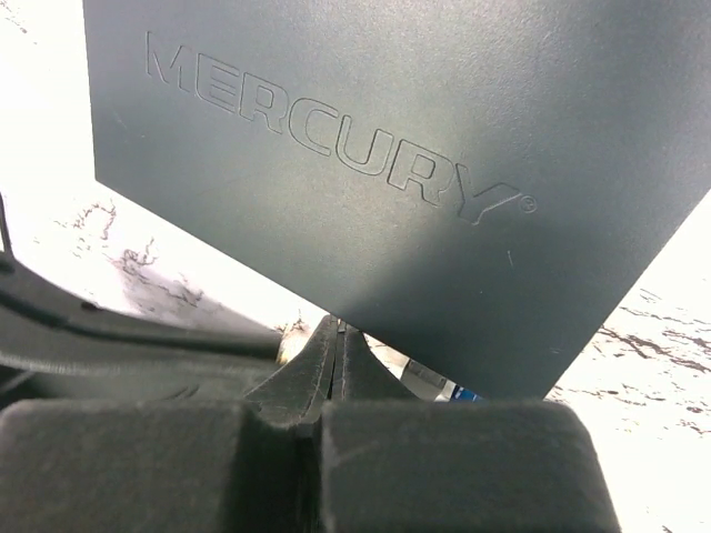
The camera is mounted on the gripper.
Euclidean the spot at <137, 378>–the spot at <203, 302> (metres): 0.049
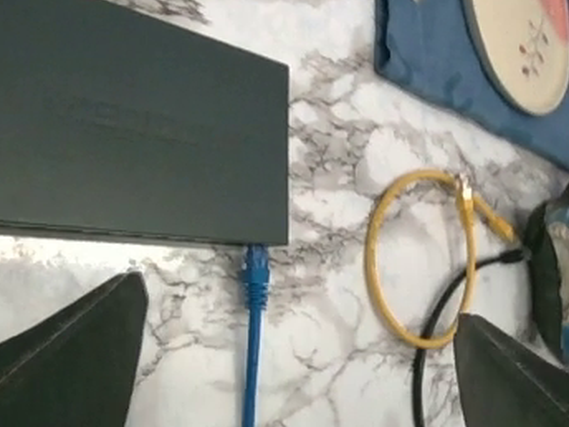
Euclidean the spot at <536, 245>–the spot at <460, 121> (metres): 0.137
